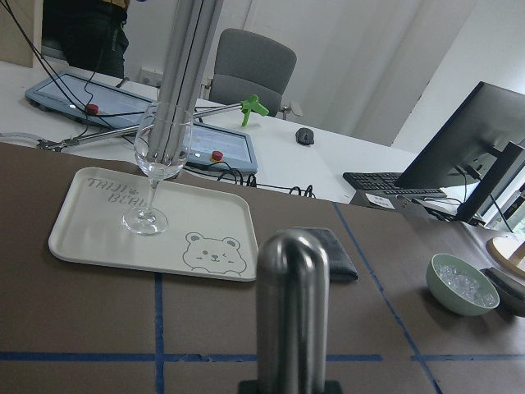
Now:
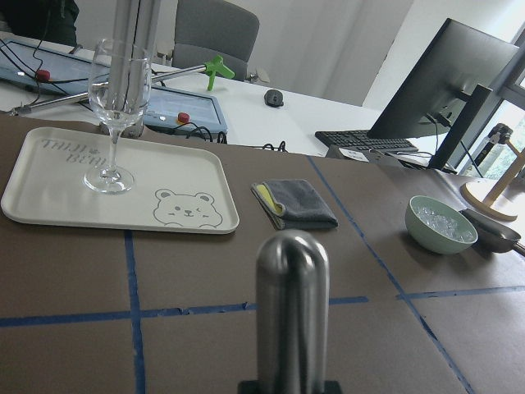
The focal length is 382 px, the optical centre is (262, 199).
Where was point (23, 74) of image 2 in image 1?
[74, 107]
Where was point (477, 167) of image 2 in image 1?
[506, 220]
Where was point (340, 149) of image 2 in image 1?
[367, 195]
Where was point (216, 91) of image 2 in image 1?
[249, 127]
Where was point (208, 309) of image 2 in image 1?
[226, 357]
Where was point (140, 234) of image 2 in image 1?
[169, 277]
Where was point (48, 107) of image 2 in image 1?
[95, 140]
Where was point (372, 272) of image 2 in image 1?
[388, 329]
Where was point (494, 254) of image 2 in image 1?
[516, 318]
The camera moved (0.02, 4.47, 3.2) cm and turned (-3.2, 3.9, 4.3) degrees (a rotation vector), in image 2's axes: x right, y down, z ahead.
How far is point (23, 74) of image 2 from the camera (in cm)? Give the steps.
Same point in image 1: (74, 107)
Lens distortion: small
Corrected for the turn = (74, 107) rotated by (3.2, -3.9, -4.3) degrees = (30, 96)
Shift in y = 96 - 74 = 22 px
Pixels from centre = 96 - 199 = -103 px
Depth = (focal length * move down - pixels from centre * move ahead) / shift = (382 * 4.47 - (-103) * 3.2) / 22 = (1707.54 - (-329.6)) / 22 = 2037.14 / 22 = 92.6 cm
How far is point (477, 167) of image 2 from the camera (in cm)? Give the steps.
Same point in image 1: (506, 220)
Lens distortion: small
Corrected for the turn = (506, 220) rotated by (3.2, -3.9, -4.3) degrees = (471, 182)
Shift in y = 182 - 167 = 15 px
Pixels from centre = 182 - 199 = -17 px
Depth = (focal length * move down - pixels from centre * move ahead) / shift = (382 * 4.47 - (-17) * 3.2) / 15 = (1707.54 - (-54.4)) / 15 = 1761.94 / 15 = 117.5 cm
